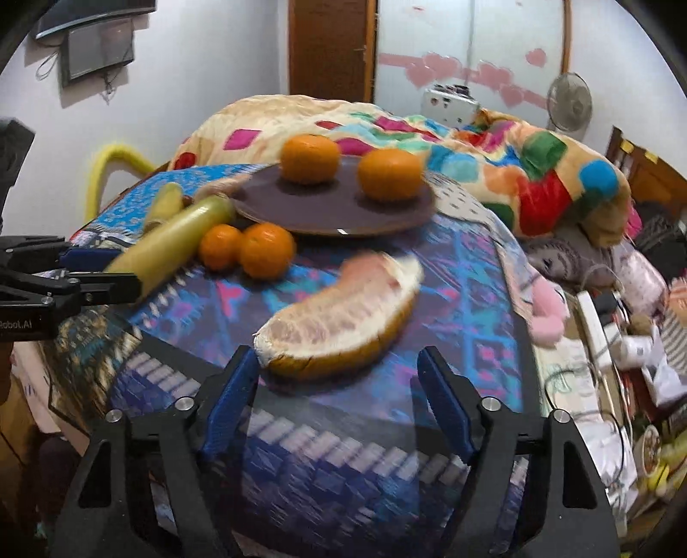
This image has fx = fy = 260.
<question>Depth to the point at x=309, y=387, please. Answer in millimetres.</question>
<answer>118 millimetres</answer>
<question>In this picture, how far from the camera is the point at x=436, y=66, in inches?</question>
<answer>52.5 inches</answer>
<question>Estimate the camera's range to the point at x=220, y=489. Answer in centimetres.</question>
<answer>8.1 centimetres</answer>
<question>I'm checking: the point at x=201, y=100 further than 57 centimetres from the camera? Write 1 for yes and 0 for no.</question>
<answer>1</answer>
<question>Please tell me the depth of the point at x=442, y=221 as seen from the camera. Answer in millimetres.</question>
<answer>231 millimetres</answer>
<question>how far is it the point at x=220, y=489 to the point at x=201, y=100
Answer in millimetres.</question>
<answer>1998 millimetres</answer>
